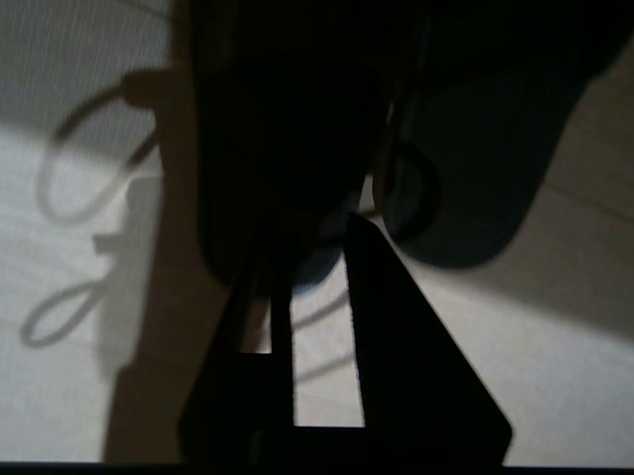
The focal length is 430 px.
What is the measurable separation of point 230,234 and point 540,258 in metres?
0.191

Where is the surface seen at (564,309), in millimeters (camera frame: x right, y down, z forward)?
(165, 48, 298)

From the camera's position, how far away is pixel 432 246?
0.801 feet

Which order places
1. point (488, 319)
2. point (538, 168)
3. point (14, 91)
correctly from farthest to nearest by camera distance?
point (488, 319)
point (538, 168)
point (14, 91)

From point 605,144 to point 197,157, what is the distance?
0.728 feet

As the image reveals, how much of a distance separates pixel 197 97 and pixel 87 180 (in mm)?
71

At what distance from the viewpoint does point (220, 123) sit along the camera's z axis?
20.1 cm

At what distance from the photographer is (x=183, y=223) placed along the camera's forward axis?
0.228 meters

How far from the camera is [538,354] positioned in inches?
12.38

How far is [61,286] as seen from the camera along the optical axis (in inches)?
9.09

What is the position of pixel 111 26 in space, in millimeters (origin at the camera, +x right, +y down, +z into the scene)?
(-90, -93, 179)

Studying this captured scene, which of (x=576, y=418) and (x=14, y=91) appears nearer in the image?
(x=14, y=91)

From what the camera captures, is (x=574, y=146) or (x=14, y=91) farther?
(x=574, y=146)

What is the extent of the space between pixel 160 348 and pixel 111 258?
0.070 metres

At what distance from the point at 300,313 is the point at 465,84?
0.509 feet

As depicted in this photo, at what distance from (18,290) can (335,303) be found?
0.185 meters

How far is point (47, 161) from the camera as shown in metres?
0.199

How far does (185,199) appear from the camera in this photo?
0.730ft

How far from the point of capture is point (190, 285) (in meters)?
0.246

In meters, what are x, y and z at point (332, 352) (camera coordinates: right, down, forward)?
(0.009, 0.076, 0.283)

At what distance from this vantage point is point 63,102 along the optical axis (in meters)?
0.189

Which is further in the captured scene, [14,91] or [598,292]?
[598,292]

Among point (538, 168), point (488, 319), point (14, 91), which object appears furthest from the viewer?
point (488, 319)
